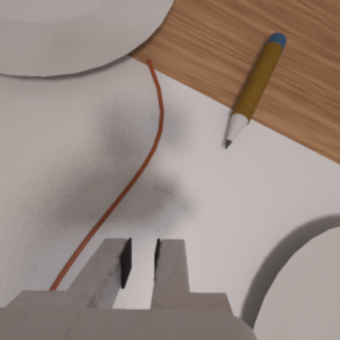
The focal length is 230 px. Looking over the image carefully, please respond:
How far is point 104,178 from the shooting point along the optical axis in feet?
0.636

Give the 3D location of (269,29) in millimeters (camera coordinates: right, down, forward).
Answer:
(109, -153, 251)

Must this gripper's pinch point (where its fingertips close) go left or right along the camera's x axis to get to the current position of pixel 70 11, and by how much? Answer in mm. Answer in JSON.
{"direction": "left", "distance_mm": 73}

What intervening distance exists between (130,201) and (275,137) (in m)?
0.156

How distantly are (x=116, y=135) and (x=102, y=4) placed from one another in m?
0.122

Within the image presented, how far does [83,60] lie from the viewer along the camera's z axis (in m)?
0.189

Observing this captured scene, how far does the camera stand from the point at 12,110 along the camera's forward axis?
18.7 centimetres

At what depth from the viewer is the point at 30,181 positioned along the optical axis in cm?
18.2

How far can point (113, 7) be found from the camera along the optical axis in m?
0.209

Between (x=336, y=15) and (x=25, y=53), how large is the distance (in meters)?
0.339

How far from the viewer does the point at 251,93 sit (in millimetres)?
213

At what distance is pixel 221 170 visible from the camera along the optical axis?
0.216 m

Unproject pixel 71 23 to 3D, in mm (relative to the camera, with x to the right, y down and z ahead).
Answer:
(-85, -126, 202)

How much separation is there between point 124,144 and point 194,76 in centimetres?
9.6

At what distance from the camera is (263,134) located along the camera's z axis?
0.756 ft

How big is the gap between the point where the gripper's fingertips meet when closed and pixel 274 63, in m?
0.213

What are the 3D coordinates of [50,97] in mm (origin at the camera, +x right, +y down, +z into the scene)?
(-99, -60, 194)

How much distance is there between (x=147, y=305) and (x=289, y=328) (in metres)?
0.127

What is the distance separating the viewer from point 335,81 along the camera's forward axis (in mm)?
260

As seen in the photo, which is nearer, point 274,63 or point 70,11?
point 70,11

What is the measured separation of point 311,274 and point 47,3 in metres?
0.333
